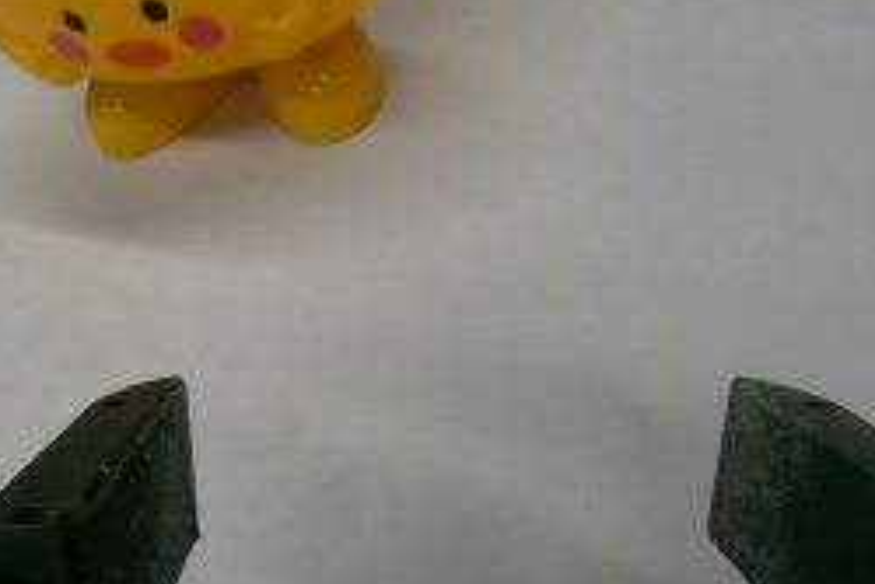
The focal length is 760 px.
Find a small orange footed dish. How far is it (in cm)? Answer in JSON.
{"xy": [166, 40], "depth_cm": 17.1}
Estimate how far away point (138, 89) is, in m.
0.208
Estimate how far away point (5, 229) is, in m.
0.217
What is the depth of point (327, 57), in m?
0.192
